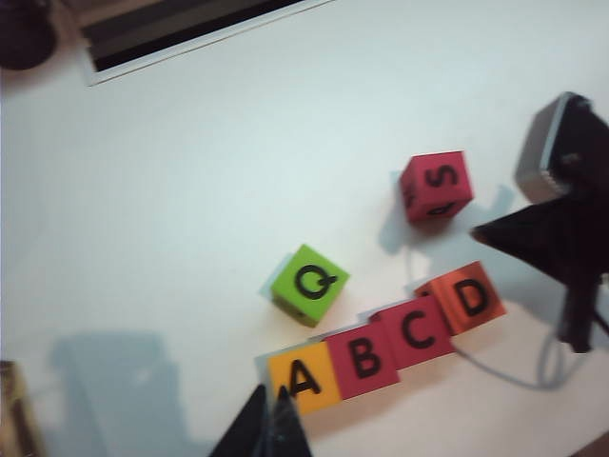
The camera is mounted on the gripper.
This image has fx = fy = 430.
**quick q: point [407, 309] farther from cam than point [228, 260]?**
No.

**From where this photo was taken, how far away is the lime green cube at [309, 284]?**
That's 372 millimetres.

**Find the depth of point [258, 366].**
It's roughly 396 millimetres from the lens.

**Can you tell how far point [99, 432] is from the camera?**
That's 373 millimetres.

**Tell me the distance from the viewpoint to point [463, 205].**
Roughly 416 millimetres.

